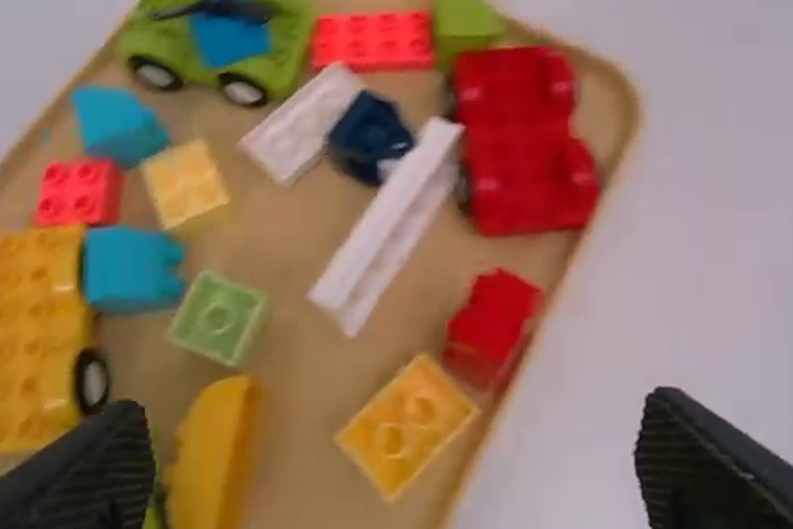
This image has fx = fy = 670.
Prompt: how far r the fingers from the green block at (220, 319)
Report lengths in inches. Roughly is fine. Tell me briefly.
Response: Close to 8 inches.

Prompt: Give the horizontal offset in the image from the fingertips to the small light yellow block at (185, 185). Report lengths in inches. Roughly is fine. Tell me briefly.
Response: Maybe 4 inches left.

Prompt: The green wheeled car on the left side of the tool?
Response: yes

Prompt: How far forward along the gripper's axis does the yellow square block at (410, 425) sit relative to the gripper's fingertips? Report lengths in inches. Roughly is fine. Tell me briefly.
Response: 5 inches ahead.

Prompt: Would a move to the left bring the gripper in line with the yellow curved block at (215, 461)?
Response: yes

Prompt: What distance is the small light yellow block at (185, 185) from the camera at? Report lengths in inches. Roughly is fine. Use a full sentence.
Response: The small light yellow block at (185, 185) sits about 12 inches away.

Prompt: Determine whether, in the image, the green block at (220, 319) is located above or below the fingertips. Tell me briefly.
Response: The green block at (220, 319) appears above the fingertips in the image.

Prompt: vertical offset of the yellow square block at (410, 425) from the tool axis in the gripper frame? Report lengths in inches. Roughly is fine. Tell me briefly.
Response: Shift 5 inches down.

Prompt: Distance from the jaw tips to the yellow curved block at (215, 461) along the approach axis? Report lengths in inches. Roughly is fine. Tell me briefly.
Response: 4 inches.

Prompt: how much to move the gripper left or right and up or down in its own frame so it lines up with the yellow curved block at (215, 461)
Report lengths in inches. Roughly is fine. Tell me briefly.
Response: It's 3 inches left and 5 inches down.

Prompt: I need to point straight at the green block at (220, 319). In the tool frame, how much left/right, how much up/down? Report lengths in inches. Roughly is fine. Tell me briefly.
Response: You'd move 3 inches left and 4 inches down.

